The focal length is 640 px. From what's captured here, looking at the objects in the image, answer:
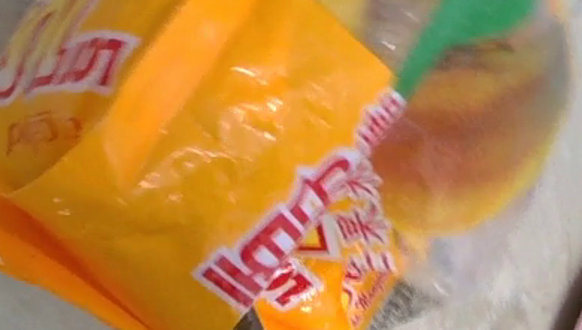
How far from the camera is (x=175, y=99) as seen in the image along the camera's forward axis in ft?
0.30

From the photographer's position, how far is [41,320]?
162mm

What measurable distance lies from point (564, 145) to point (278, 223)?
9.93 inches

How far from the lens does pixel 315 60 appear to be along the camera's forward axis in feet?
0.32

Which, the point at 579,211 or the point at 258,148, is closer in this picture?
the point at 258,148

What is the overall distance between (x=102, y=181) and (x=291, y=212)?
28 millimetres

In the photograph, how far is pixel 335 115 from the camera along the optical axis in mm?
100

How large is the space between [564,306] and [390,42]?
11.47 inches

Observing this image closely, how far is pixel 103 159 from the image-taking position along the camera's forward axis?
8.5 cm

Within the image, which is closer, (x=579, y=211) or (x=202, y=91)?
(x=202, y=91)

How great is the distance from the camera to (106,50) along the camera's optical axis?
9.2 cm

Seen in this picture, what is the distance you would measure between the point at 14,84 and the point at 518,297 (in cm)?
27.8

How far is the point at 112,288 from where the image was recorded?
0.09 metres

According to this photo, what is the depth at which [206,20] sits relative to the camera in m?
0.09

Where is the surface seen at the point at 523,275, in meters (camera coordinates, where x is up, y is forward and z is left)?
(-0.054, 0.315, -0.112)

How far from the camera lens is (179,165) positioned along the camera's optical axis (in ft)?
0.29

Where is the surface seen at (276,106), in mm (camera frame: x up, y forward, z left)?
(9, 96, 2)

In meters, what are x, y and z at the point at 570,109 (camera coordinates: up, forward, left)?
(0.025, 0.307, -0.129)

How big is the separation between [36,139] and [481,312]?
0.26 m
